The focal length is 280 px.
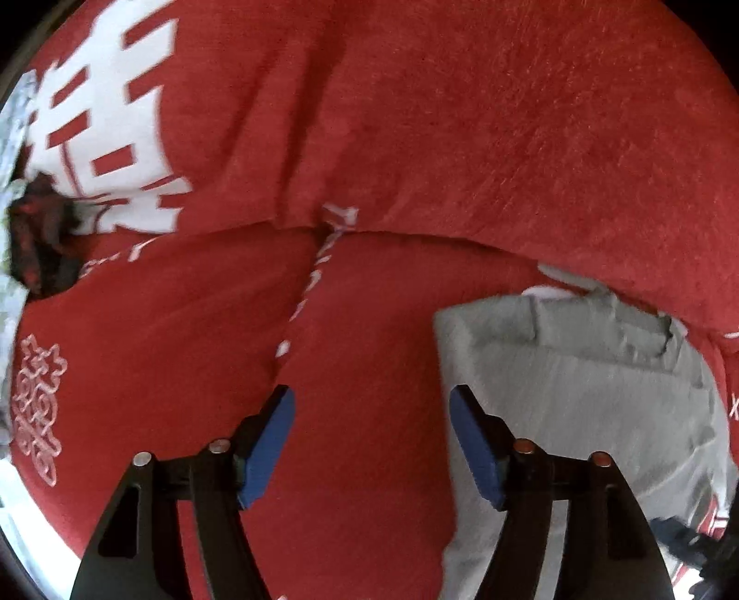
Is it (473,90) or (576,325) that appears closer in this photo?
(473,90)

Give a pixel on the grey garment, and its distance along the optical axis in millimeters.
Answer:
(578,393), 168 millimeters

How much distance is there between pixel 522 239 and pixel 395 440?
16.9cm

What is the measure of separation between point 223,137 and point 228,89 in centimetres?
3.9

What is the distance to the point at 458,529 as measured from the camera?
131mm

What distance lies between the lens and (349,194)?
196 mm

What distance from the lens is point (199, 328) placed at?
0.20 m

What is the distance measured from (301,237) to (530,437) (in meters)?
0.26

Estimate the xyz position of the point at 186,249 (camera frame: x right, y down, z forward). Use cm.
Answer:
(-17.0, -5.9, 21.7)

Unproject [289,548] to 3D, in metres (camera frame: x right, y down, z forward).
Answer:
(-0.058, 0.168, 0.145)

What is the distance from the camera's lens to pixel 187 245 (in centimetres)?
21.8

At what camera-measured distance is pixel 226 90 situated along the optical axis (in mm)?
123

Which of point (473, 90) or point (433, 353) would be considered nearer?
point (473, 90)

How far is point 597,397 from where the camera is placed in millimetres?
166

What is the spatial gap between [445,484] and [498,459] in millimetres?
114

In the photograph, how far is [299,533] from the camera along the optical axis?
0.494 feet

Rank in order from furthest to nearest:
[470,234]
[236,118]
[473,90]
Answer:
[470,234], [236,118], [473,90]

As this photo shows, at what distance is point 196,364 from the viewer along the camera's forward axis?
0.636 feet
